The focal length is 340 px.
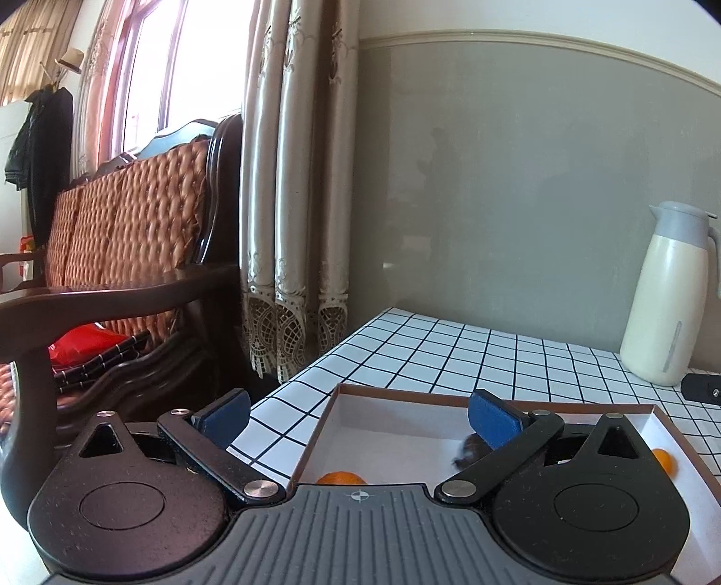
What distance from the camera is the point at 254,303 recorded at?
0.608 meters

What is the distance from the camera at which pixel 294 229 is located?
21.74 inches

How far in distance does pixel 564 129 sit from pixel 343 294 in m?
0.515

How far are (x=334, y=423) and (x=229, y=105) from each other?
3.382ft

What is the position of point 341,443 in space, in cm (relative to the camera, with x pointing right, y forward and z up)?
(-1.6, 26.7, -11.0)

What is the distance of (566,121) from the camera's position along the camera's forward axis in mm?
434

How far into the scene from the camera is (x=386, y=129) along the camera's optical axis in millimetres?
581

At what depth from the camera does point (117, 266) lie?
765 mm

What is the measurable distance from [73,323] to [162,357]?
26.0 cm

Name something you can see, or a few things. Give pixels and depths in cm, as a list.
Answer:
- grey wall [518, 180]: 50.4 cm
- dark fruit [468, 449]: 26.7 cm
- woven wooden sofa [125, 234]: 75.6 cm

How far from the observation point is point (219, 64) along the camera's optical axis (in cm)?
84.2

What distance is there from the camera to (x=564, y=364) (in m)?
0.435

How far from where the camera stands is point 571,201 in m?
0.472

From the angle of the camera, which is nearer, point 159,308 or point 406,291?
point 159,308

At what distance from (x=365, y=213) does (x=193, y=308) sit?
391 millimetres

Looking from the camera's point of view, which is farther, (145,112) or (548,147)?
(145,112)

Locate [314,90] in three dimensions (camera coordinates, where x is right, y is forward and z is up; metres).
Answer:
(-0.082, 0.500, 0.393)
